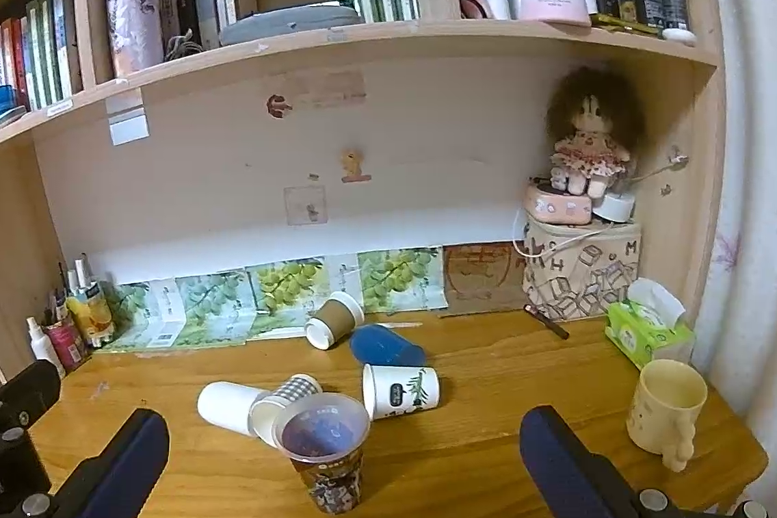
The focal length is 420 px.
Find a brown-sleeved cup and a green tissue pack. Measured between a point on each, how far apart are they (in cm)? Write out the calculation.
Brown-sleeved cup: at (332, 319), depth ≈ 66.3 cm
Green tissue pack: at (648, 331), depth ≈ 48.1 cm
Gap in the image plane ≈ 44.5 cm
Depth gap = 66.3 - 48.1 = 18.2 cm
Distance = √(gap in the image plane² + depth gap²) = √(44.5² + 18.2²) = 48.1 cm
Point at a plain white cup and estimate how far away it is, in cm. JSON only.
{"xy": [223, 405], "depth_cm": 50.3}
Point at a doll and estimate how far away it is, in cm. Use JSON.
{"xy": [589, 147], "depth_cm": 57.0}
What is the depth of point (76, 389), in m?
0.63
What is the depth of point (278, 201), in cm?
72.1
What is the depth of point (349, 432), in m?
0.38
